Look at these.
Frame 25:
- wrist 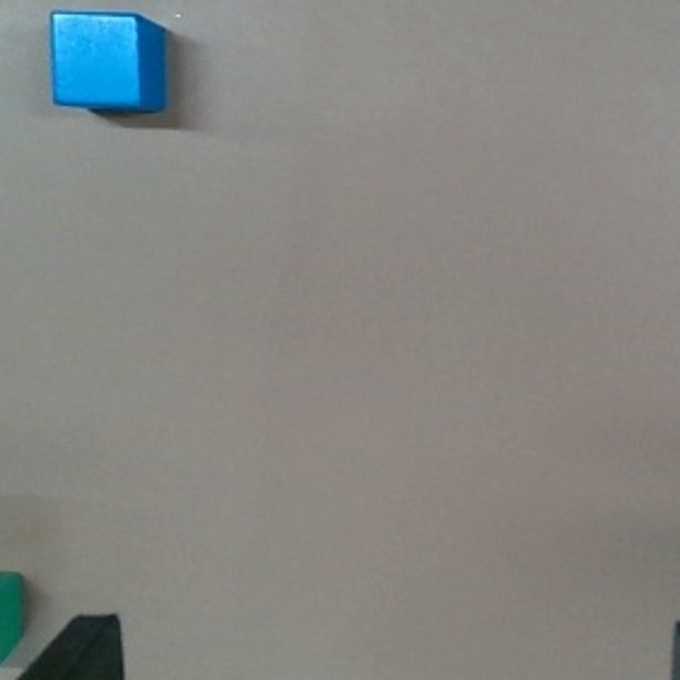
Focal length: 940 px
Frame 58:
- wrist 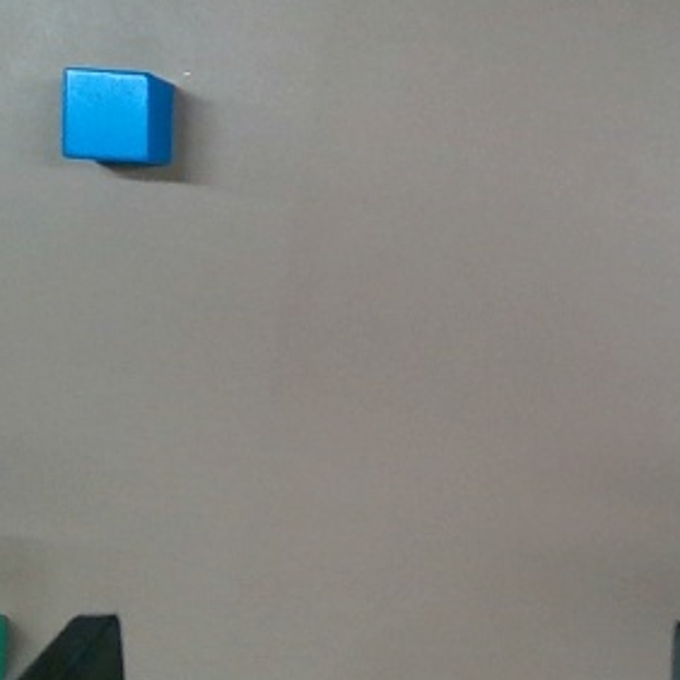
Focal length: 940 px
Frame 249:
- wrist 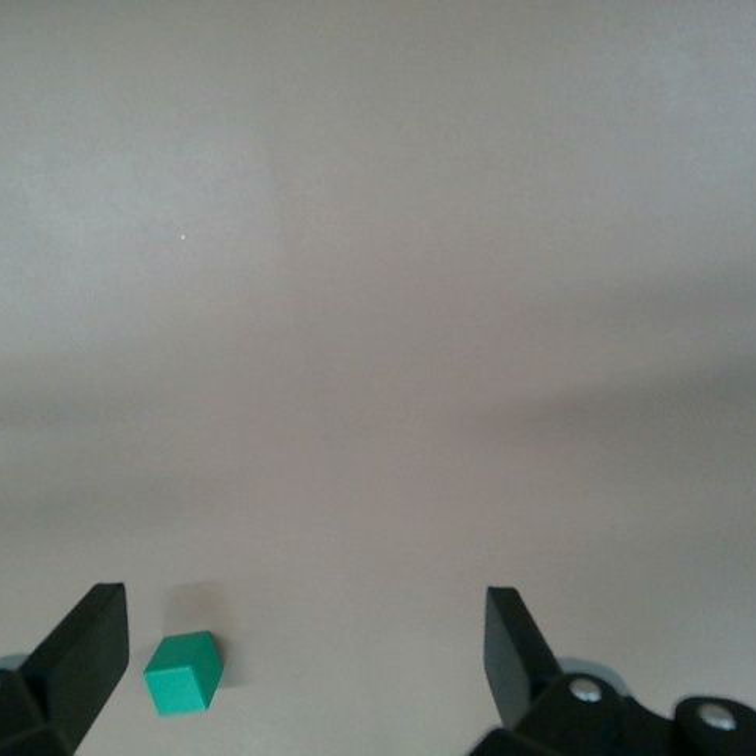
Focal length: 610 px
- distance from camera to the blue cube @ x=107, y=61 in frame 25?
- 50.6 cm
